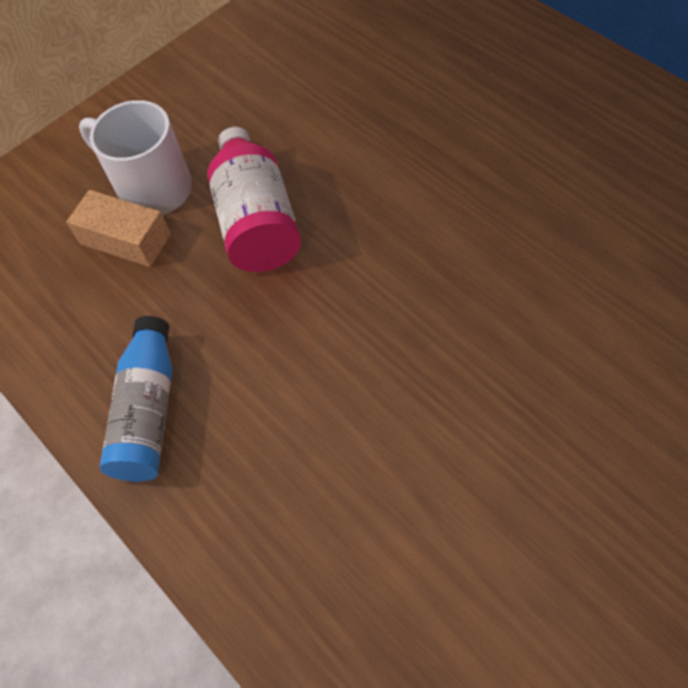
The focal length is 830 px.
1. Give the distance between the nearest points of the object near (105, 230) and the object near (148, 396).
7.7 cm
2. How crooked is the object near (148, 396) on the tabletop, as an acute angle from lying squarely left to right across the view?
89 degrees
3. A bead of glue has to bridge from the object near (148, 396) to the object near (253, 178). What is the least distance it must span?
7.8 cm
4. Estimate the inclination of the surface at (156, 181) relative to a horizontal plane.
90 degrees
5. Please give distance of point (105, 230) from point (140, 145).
11.2 cm
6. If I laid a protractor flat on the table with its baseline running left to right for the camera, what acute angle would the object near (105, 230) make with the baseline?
24 degrees
